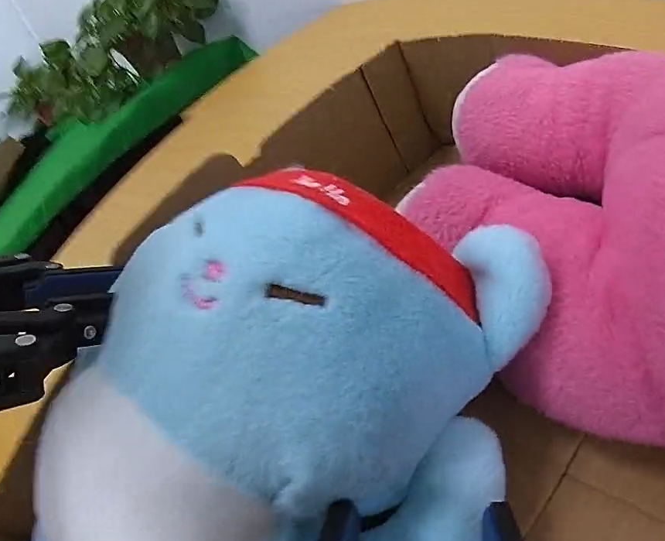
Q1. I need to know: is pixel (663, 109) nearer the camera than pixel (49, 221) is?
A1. Yep

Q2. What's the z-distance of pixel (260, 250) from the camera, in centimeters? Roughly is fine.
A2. 11 cm

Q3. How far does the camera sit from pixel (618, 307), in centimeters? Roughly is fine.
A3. 11 cm

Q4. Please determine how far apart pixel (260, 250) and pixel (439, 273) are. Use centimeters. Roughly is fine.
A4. 5 cm

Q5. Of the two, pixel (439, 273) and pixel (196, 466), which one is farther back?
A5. Pixel (439, 273)

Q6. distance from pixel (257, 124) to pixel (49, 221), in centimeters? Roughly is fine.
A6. 63 cm

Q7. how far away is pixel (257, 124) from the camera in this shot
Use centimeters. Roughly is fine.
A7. 50 cm

